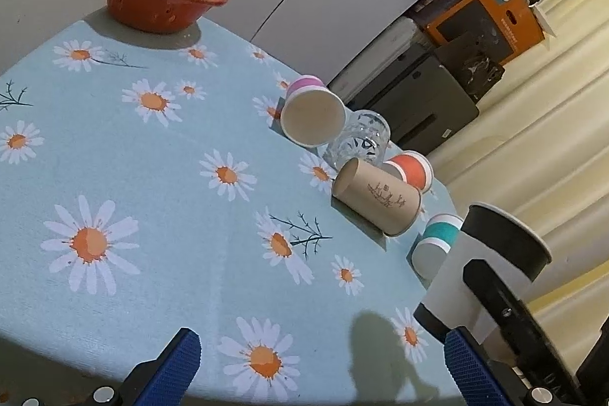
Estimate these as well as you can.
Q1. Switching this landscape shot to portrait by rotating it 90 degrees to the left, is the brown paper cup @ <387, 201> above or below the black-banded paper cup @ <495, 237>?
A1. below

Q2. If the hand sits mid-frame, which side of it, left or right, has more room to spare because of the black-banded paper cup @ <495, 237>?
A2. left

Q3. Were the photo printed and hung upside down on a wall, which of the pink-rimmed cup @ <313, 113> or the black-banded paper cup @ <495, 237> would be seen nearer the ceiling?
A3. the black-banded paper cup

